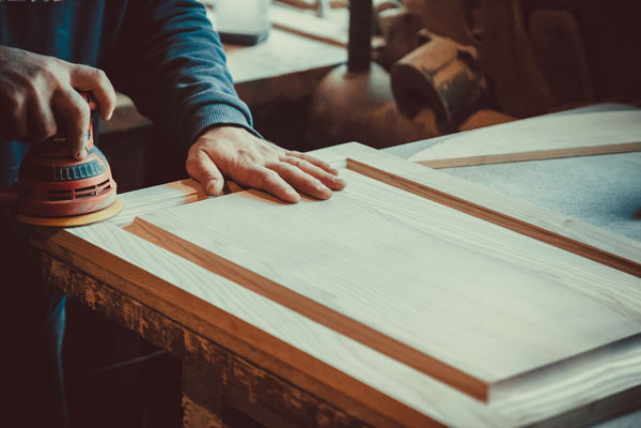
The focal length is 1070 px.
1. From the camera, how far is the panel beveled edge at 313,310?
3.6ft
2. Tell me the distance from the viewpoint to the surface at 483,297.
3.6ft
3. Estimate depth: the surface at 69,142.
3.9ft
4. Depth of the ribbed cuff at 215,120 from the viewer?
4.6ft
5. I'd like the distance from the camera to the sanding disc at 74,218.
4.0ft
6. distance from camera to the surface at 584,294?
3.7ft
7. Estimate the real-world distance between the panel beveled edge at 313,310 and the sanding disc at 74,218.
1.1ft
8. Can you measure the ribbed cuff at 215,120 to the surface at 201,216?
0.7ft
